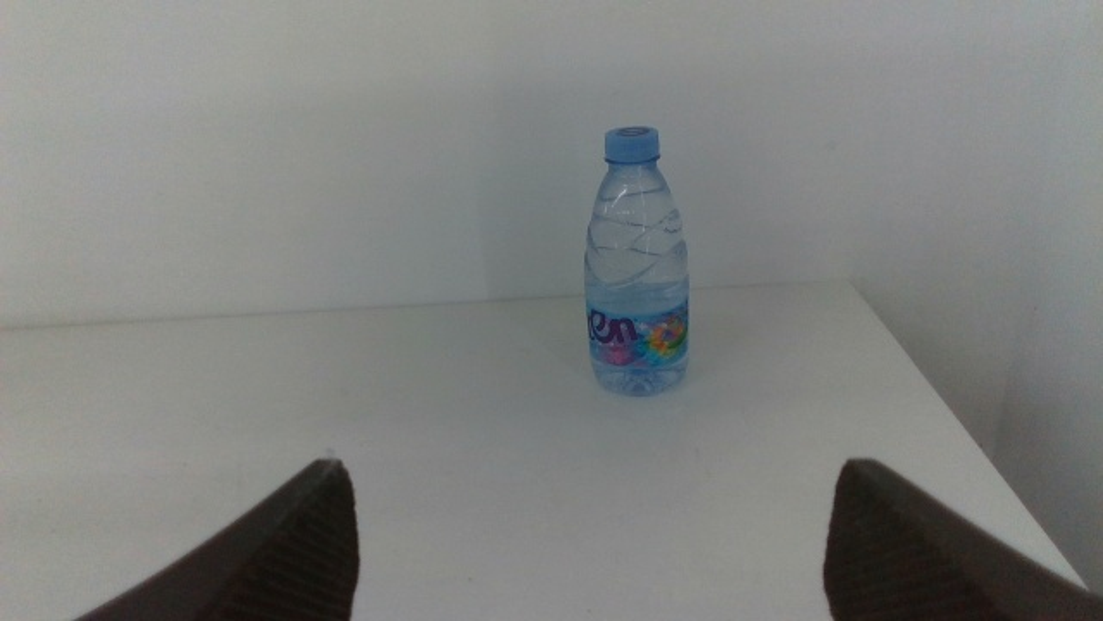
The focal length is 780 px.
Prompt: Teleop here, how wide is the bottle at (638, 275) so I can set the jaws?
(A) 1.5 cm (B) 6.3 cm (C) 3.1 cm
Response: (B)

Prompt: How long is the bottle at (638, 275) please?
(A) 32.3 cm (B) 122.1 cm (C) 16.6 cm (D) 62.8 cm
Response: (C)

